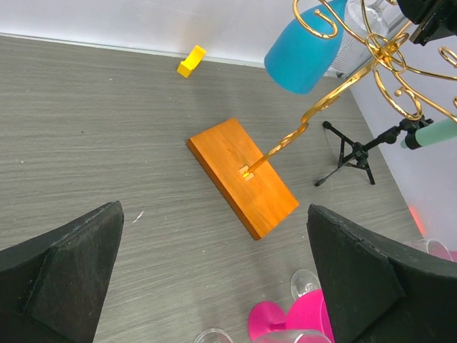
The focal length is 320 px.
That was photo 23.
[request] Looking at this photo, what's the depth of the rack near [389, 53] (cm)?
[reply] It's about 34.5 cm away.
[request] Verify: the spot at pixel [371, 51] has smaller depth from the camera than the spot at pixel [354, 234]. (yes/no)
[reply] no
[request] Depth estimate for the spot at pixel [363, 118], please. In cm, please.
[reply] About 90.3 cm.
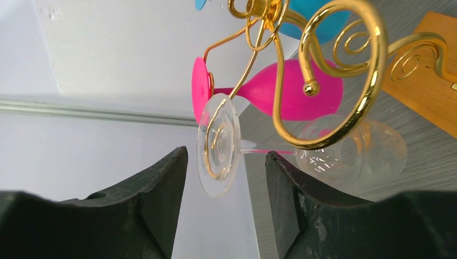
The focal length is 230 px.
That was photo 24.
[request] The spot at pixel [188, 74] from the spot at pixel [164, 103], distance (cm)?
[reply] That's roughly 16.9 cm.
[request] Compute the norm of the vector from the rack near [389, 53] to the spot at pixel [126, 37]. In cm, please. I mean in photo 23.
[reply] roughly 46.9 cm
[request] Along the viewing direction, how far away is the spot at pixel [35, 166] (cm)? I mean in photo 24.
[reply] Depth: 65.3 cm.
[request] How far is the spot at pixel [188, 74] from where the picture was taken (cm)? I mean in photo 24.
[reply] 68.2 cm from the camera.
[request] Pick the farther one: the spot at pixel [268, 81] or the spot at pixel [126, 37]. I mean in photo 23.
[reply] It would be the spot at pixel [268, 81].
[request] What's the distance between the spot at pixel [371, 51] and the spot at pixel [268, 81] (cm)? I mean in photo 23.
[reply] Roughly 42.4 cm in a straight line.
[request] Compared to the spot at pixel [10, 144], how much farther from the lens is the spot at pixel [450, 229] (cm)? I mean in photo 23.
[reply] My estimate is 33.9 cm.
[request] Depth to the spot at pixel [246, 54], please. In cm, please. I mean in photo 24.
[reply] The camera is 63.6 cm from the spot at pixel [246, 54].
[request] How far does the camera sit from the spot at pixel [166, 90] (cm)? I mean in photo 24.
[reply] I'd estimate 73.5 cm.
